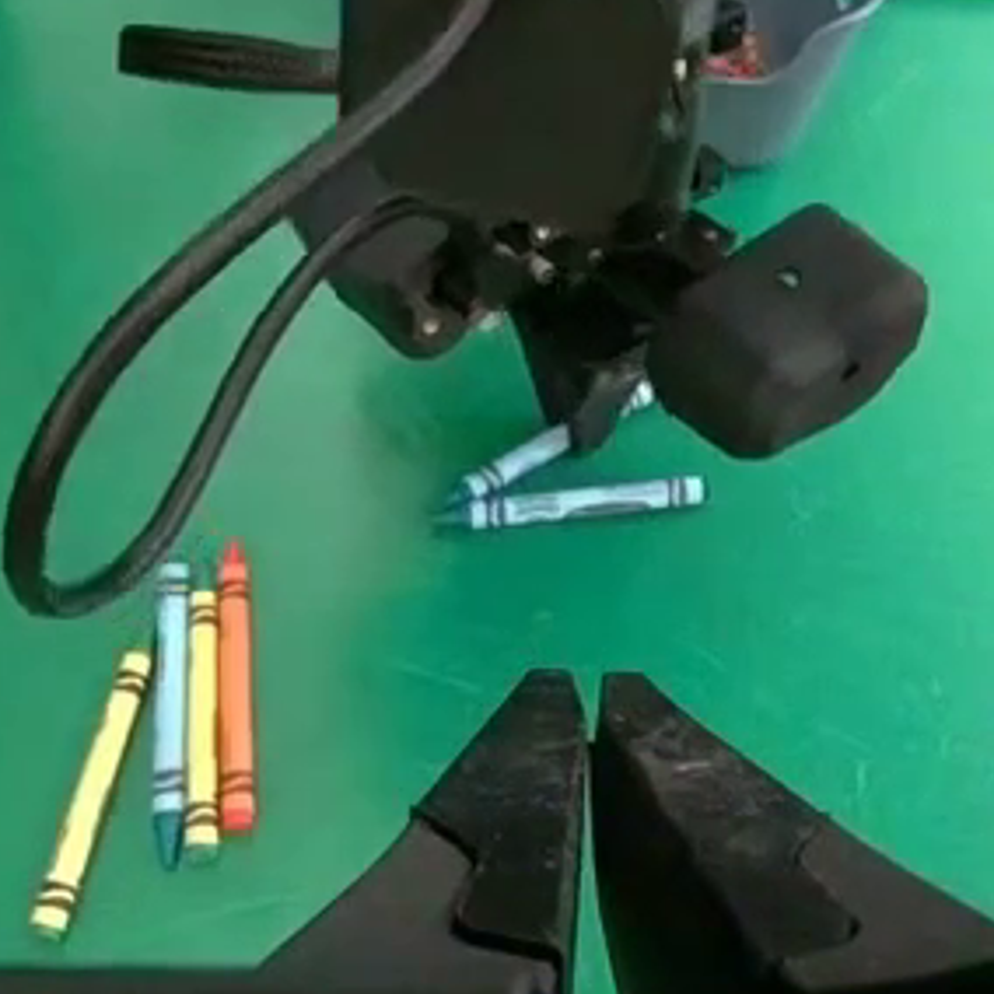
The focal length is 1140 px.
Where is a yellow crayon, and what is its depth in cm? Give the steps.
Location: (110, 743)
Endpoints: (46, 932), (140, 649)
Size in pixels = √((140 - 46)² + (932 - 649)²) = 298 px
Actual size ≈ 7.8 cm
Depth = focal length · actual size / size in pixels = 1140 · 7.8 / 298 = 29.8 cm
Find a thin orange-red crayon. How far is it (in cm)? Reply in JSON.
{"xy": [236, 603], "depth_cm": 33.5}
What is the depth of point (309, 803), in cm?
31.0
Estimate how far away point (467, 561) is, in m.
0.357
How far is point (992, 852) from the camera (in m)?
0.320
